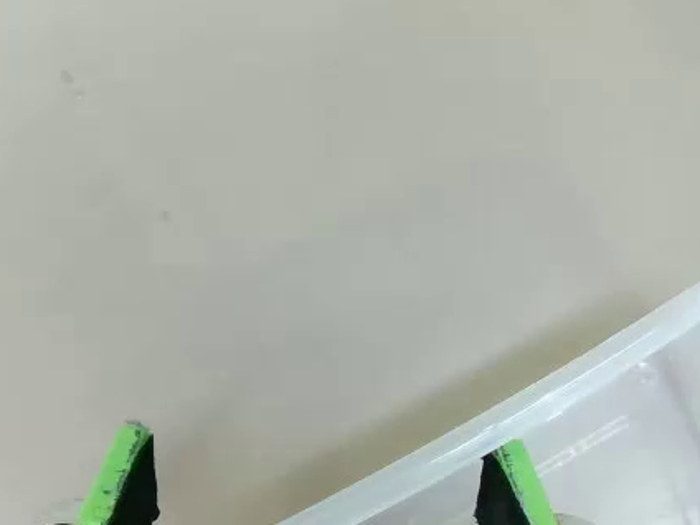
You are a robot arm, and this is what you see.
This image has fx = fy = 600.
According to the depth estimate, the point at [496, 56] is 257 mm from the camera.
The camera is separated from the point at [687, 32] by 256 mm.
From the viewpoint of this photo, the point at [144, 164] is 257 mm away.
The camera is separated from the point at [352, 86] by 257 mm.
